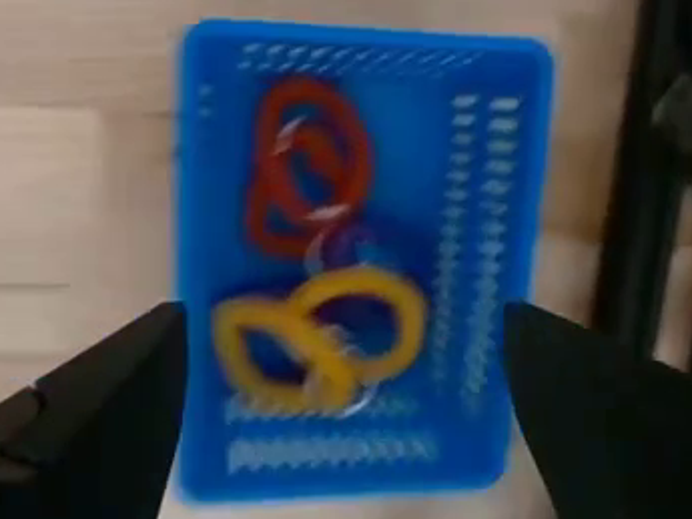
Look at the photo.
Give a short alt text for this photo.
Red and yellow rings in a blue basket
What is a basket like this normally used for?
It is used for holding and organizing small items.
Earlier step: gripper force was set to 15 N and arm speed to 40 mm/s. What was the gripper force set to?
15 N
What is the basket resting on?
The basket is on a light wooden surface.
Is the blue basket @ (x=360, y=255) beyond where the jaws end up after a 8 cm advance along their pointing direction? Write 1 for yes and 0 for no.
1
